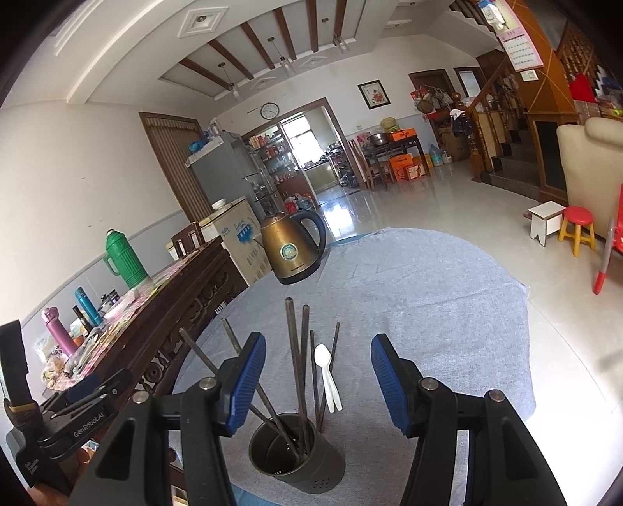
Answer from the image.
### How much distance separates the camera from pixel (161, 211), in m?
1.99

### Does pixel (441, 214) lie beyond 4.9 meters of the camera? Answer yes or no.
no

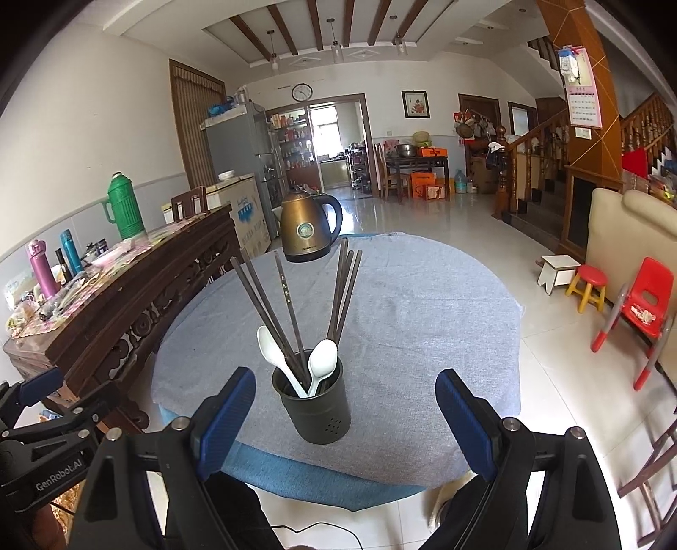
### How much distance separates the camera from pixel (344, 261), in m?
0.28

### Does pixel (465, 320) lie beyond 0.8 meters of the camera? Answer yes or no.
no

